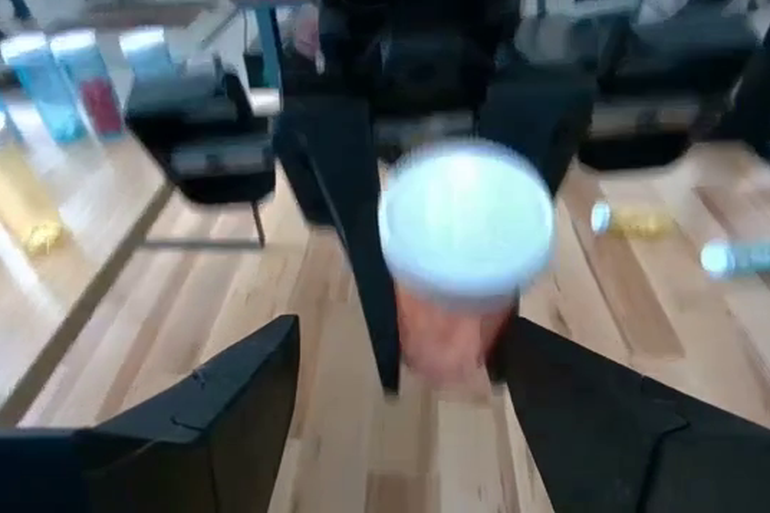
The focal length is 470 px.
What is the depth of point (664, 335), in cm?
34.0
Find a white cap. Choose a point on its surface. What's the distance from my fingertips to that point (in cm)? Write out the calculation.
Where the fingertips would meet: at (411, 339), depth ≈ 11.0 cm
White cap: at (466, 209), depth ≈ 7.5 cm
Forward = object depth − fingertip depth = 7.5 − 11.0 = -3.5 cm
Right of the fingertips ≈ 0.6 cm
Down from the fingertips ≈ -2.7 cm
Straight-line distance = √(forward² + right² + down²) = √((-3.5)² + 0.6² + (-2.7)²) = 4.5 cm
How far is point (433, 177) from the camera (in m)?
0.08
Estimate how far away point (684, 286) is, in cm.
37.3
